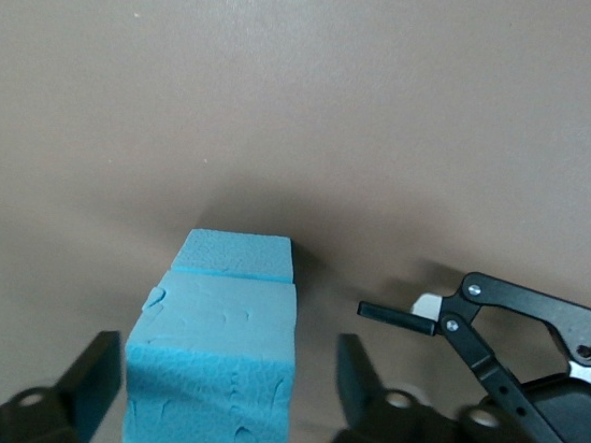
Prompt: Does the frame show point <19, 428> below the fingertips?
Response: yes

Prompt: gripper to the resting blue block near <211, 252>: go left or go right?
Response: left

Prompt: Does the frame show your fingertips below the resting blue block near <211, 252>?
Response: yes

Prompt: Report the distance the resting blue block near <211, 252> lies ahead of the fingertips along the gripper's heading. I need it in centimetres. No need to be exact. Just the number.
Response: 5

